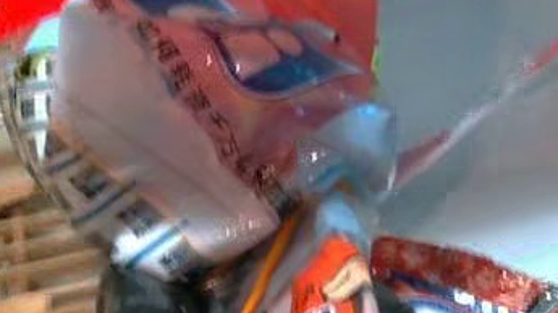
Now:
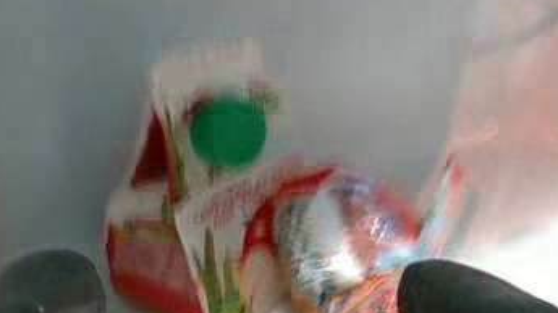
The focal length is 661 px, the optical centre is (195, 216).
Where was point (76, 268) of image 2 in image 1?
on the gripper
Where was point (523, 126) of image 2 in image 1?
[522, 159]
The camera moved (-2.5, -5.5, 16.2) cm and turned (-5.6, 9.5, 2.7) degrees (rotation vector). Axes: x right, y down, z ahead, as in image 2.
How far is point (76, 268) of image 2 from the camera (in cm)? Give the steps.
Match in image 1: it moves with the camera, so can't triangulate
Depth ≈ 8.8 cm
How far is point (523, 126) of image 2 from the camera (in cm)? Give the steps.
Match in image 1: (522, 159)
Lens distortion: small
Corrected for the turn = (522, 159) rotated by (5.6, -9.5, -2.7) degrees = (394, 87)
Disparity in x = 394 − 523 = -129 px
Pixels from centre = 394 − 195 = 199 px
Depth = (focal length × move right − pixels from centre × move ahead) ÷ disparity = (661 × (-2.5) − 199 × 16.2) ÷ (-129) = (-1652.5 − 3223.8) ÷ (-129) = -4876.3 ÷ (-129) = 37.8 cm
